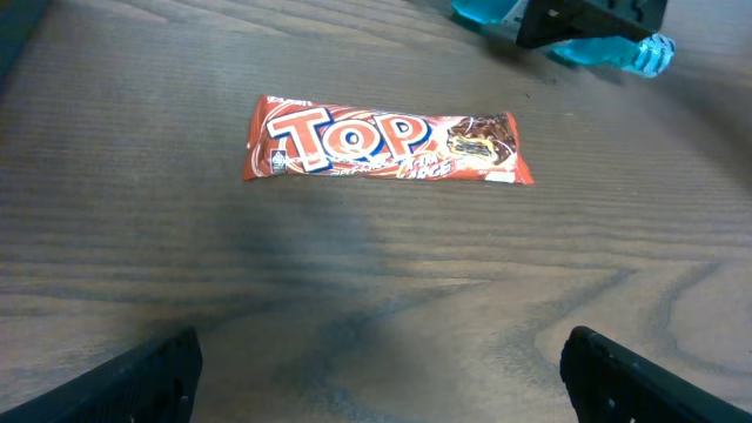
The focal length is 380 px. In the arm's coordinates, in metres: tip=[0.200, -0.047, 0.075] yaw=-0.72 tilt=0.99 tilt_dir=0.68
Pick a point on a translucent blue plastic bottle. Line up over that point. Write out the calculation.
Translucent blue plastic bottle: at (643, 58)
Spot straight below the gripper: (324, 380)
Offset right in the image ≈ 0.213 m
Offset up in the image ≈ 0.224 m
Image right, in the arm's axes = (cos(yaw), sin(yaw)) = (cos(-0.72), sin(-0.72)) = (0.752, -0.659)
Image up, in the arm's axes = (-sin(yaw), cos(yaw)) = (0.659, 0.752)
Move = offset right × image right + offset up × image up = 0.213 × (0.752, -0.659) + 0.224 × (0.659, 0.752) = (0.308, 0.028) m
Goal = tip + move = (0.200, -0.047) + (0.308, 0.028) = (0.508, -0.019) m
Length of the move = √(0.308² + 0.028²) = 0.309 m
Lined up already (within 0.02 m)? 0.309 ≥ 0.02, so no
